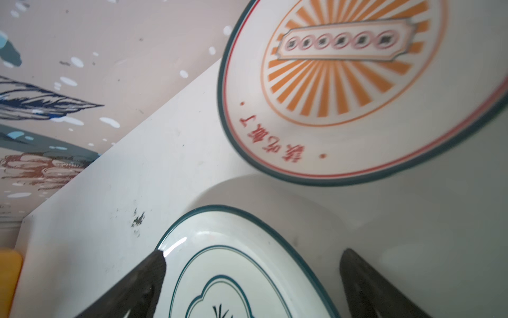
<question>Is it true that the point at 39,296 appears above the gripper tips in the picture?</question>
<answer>no</answer>
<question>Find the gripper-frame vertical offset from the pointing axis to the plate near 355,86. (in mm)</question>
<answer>74 up</answer>
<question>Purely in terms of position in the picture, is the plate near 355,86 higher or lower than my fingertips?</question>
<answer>higher</answer>
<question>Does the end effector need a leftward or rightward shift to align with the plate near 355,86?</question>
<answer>right</answer>
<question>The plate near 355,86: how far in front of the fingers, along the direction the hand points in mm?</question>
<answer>54</answer>
